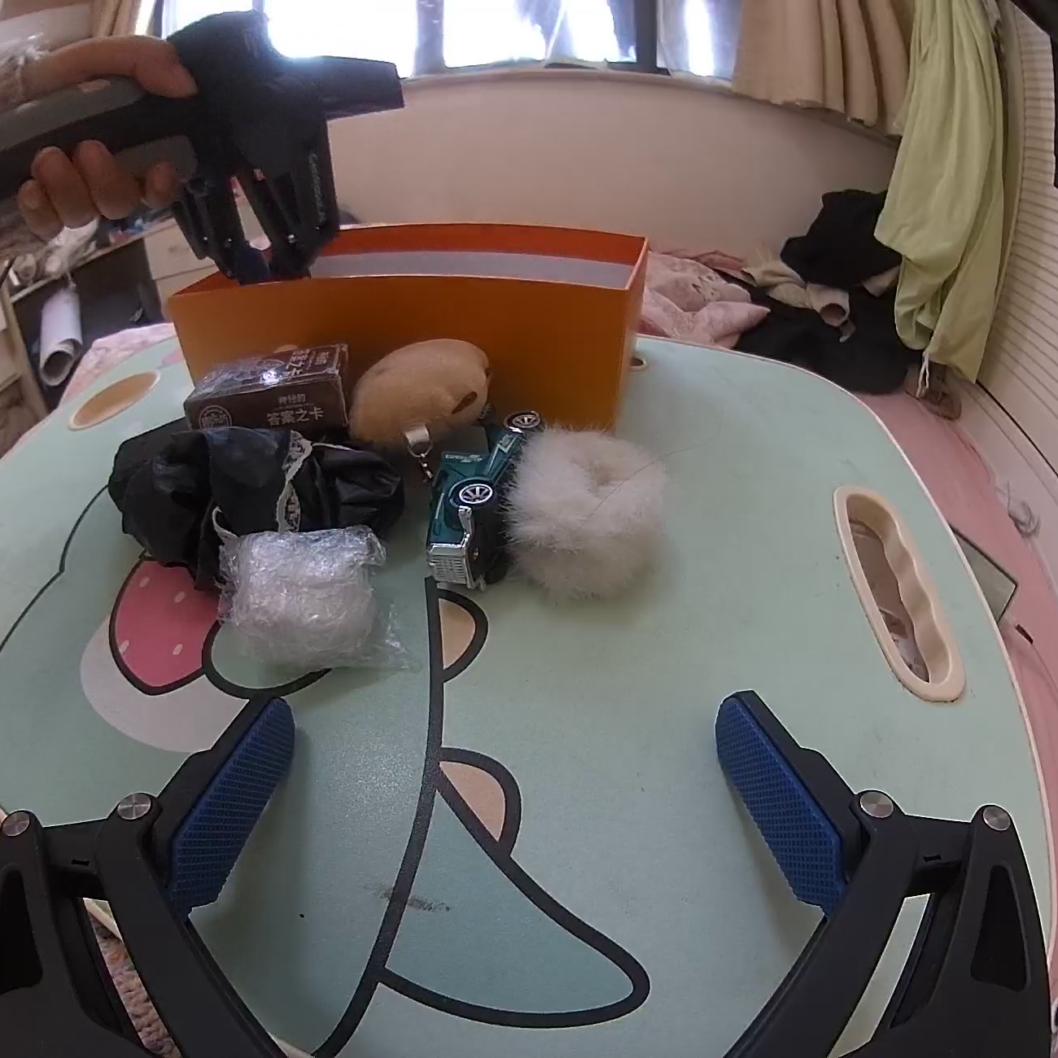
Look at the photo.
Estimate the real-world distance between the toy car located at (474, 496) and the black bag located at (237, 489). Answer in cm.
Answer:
~7.2 cm.
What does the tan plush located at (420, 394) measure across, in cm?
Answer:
~4.8 cm.
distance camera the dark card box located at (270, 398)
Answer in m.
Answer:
~0.157 m.
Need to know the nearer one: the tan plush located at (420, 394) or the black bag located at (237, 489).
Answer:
The black bag.
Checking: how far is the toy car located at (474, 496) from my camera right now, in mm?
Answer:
~141 mm.
